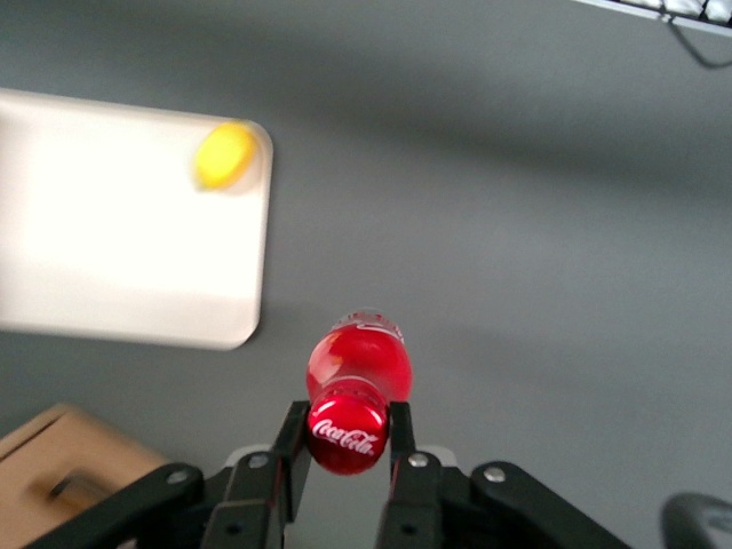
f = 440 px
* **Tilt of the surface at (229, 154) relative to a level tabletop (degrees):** 3
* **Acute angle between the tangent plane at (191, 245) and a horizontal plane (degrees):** 0
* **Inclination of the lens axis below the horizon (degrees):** 81
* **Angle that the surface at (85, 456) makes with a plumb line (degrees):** 1
